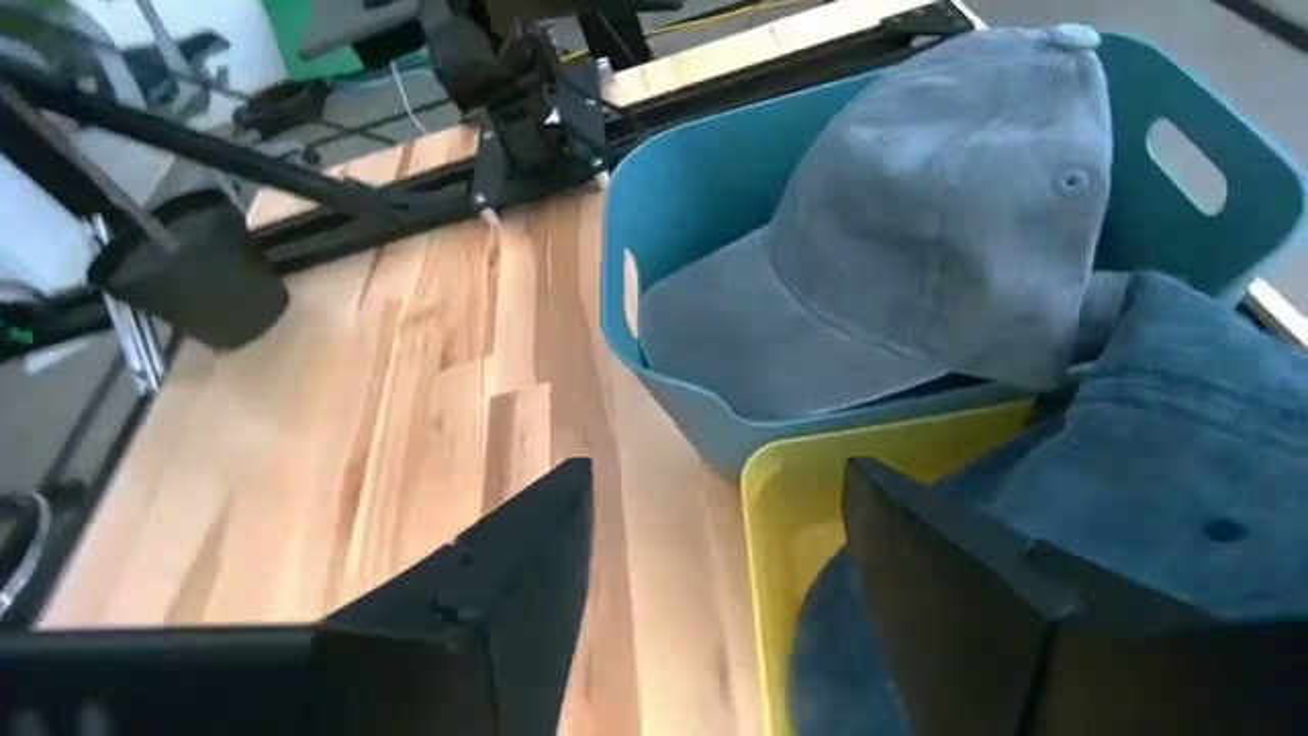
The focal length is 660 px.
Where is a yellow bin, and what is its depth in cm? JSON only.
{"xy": [928, 446], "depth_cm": 28.4}
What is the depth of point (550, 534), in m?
0.078
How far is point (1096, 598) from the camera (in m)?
0.061
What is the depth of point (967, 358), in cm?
27.1
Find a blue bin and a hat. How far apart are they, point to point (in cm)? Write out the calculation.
Blue bin: at (702, 180), depth ≈ 39.1 cm
Hat: at (910, 274), depth ≈ 26.6 cm
Difference in the image plane ≈ 10.6 cm
Depth difference = 39.1 − 26.6 = 12.5 cm
Distance = √(difference in the image plane² + depth difference²) = √(10.6² + 12.5²) = 16.4 cm
